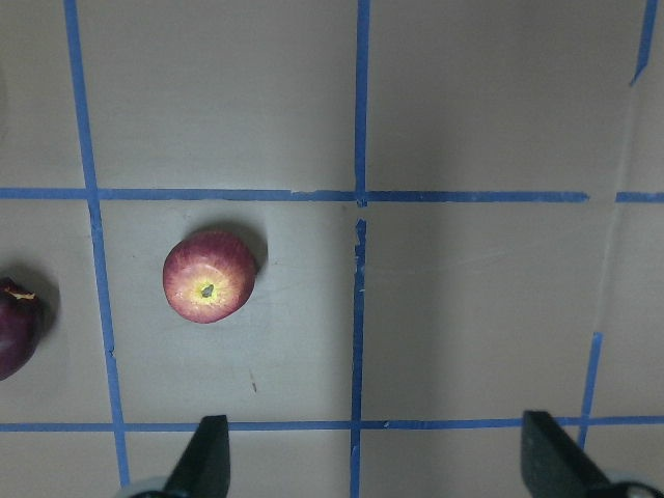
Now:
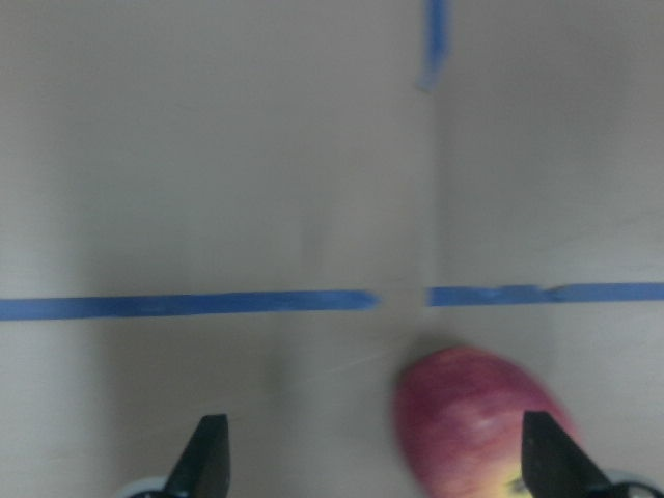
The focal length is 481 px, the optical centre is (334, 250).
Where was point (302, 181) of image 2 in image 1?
[557, 131]
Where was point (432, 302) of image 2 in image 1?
[618, 199]
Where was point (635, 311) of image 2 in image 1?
out of view
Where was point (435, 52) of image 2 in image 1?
[637, 61]
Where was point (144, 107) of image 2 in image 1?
[483, 92]
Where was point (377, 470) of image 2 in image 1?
[575, 291]
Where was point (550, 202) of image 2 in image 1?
out of view
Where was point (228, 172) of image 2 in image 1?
[520, 126]
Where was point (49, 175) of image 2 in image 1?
[432, 127]
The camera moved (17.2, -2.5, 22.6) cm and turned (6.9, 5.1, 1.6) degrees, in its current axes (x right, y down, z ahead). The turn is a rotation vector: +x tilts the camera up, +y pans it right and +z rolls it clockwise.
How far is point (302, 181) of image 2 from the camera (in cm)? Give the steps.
Same point in image 1: (557, 131)
Lens distortion: small
Corrected for the turn = (557, 131) rotated by (-6.9, -5.1, -1.6) degrees = (500, 189)
Parallax in x = 500 − 302 = 198 px
Pixels from centre = 500 − 334 = 166 px
Depth = (focal length × move right − pixels from centre × move ahead) ÷ parallax = (481 × 17.2 − 166 × 22.6) ÷ 198 = (8273.2 − 3751.6) ÷ 198 = 4521.6 ÷ 198 = 22.8 cm
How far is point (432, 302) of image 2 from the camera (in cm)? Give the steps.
Same point in image 1: (618, 199)
Lens distortion: small
Corrected for the turn = (618, 199) rotated by (-6.9, -5.1, -1.6) degrees = (561, 251)
Parallax in x = 561 − 432 = 129 px
Pixels from centre = 561 − 334 = 227 px
Depth = (focal length × move right − pixels from centre × move ahead) ÷ parallax = (481 × 17.2 − 227 × 22.6) ÷ 129 = (8273.2 − 5130.2) ÷ 129 = 3143 ÷ 129 = 24.4 cm
